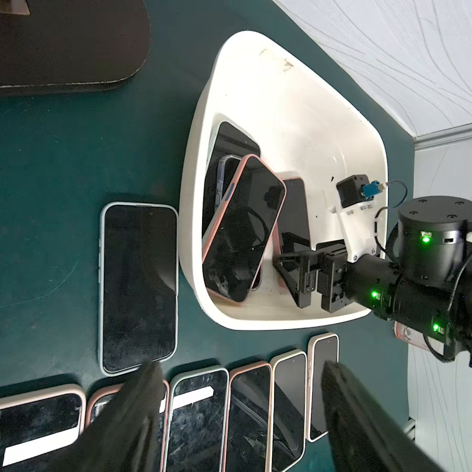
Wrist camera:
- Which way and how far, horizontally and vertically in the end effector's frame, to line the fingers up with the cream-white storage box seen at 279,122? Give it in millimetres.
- The alignment correction needed for the cream-white storage box seen at 279,122 in the gripper frame is 51 millimetres right and 44 millimetres up.
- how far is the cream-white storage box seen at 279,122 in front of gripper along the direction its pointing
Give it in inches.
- Approx. 13.4 inches.
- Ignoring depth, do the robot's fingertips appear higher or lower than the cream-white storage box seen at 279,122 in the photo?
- The robot's fingertips are lower in the photo.
